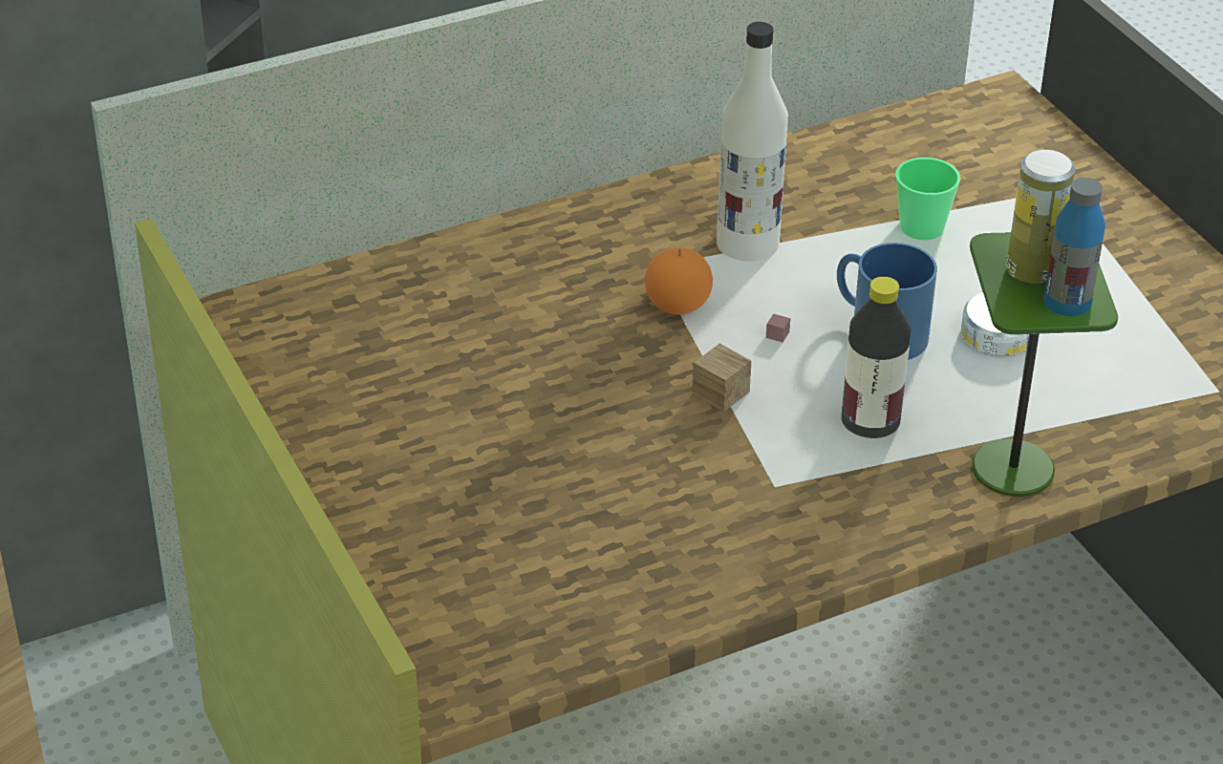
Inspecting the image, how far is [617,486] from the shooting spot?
261.9cm

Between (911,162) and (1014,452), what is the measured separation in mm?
483

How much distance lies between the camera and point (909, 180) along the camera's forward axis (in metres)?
2.97

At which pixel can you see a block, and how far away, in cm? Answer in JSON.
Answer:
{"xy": [721, 377], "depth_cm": 268.8}

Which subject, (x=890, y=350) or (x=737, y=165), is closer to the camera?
(x=890, y=350)

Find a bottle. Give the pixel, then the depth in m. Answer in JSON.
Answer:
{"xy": [752, 157], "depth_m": 2.828}

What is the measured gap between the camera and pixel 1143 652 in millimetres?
3398

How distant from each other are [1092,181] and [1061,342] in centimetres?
47.8

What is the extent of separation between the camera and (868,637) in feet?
11.21

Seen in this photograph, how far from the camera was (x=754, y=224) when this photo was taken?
2.89 meters

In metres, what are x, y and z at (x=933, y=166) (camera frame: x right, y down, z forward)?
(0.391, -0.261, 2.963)

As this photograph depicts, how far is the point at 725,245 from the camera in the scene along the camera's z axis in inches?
115.21

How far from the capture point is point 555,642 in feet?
8.01

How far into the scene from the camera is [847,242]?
2957 mm

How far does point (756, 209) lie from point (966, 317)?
0.28m

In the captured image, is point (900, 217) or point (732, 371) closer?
point (732, 371)

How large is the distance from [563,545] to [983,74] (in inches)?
87.84

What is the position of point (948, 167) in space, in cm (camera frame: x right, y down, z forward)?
(40.7, -25.9, 295.2)

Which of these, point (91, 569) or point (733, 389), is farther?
point (91, 569)
